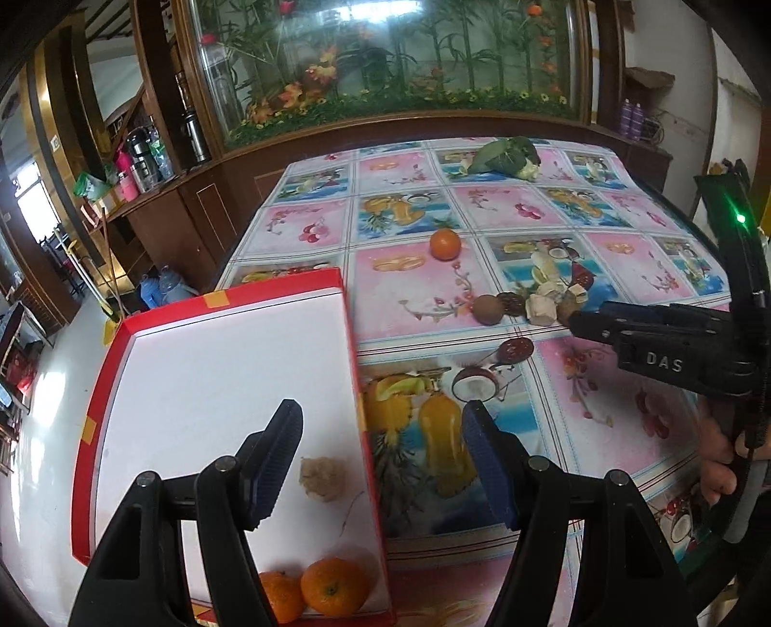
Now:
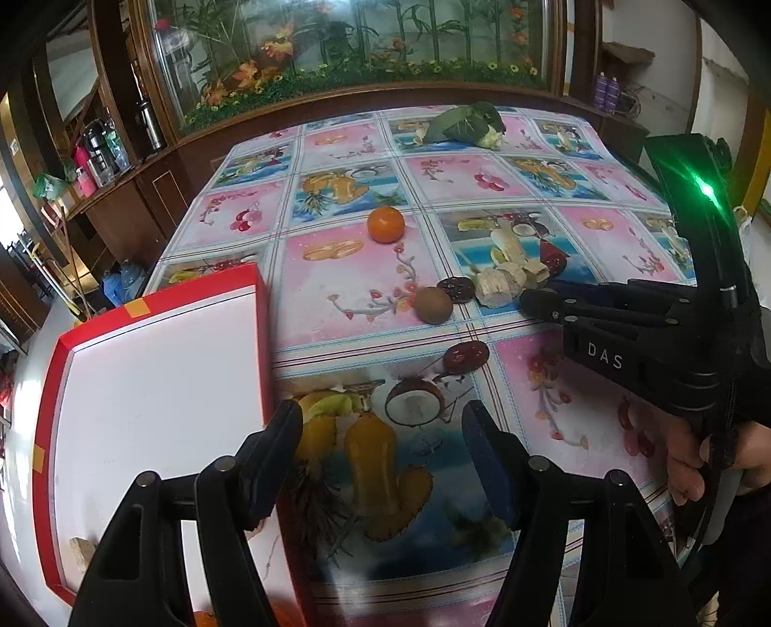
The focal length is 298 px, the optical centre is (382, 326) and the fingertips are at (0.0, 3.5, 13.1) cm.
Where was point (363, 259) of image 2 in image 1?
[426, 272]
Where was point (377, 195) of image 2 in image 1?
[433, 219]
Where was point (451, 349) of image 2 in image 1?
[503, 345]
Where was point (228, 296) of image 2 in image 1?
[311, 295]
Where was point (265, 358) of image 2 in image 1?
[351, 347]
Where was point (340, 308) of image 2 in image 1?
[410, 311]
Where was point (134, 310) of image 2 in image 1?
[211, 301]
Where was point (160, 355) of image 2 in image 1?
[240, 342]
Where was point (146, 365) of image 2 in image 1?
[224, 351]
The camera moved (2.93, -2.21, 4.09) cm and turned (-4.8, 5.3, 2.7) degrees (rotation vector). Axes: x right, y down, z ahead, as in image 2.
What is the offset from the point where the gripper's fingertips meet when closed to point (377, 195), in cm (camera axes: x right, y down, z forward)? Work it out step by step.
Match in image 1: (433, 219)
Lens distortion: too large to triangulate
Depth ≈ 30.2 cm
Right of the camera ≈ -0.6 cm
Down from the camera ≈ -14.3 cm
From the fingertips = (right, down, depth) - fingertips = (-0.6, -14.3, 30.2) - (0.0, 3.5, 13.1) = (-0.6, -17.8, 17.1) cm
Between the fingers? no
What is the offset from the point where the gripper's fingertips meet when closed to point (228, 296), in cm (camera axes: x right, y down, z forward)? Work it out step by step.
Match in image 1: (311, 295)
Lens distortion: too large to triangulate
Depth ≈ 21.3 cm
Right of the camera ≈ -12.2 cm
Down from the camera ≈ -2.4 cm
From the fingertips = (right, down, depth) - fingertips = (-12.2, -2.4, 21.3) - (0.0, 3.5, 13.1) = (-12.2, -5.9, 8.2) cm
Between the fingers? no
